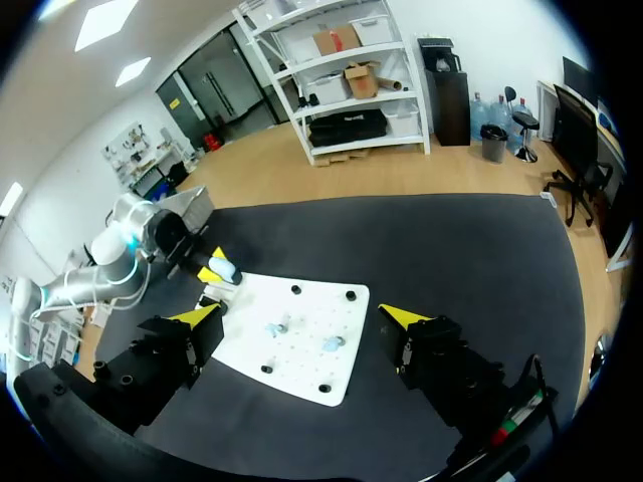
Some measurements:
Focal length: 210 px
**Question:** What is the distance between the camera and the surface at (334, 140)?
**Answer:** 1.85 m

**Question:** Give an estimate of the distance between the surface at (226, 119) and the surface at (334, 140).
**Answer:** 2.97 m

**Question:** Tell me how far into the scene the surface at (225, 218) sits, measured from the camera.
**Answer:** 0.53 m

**Question:** Distance of the surface at (148, 118) from the lens?
**Answer:** 3.06 m

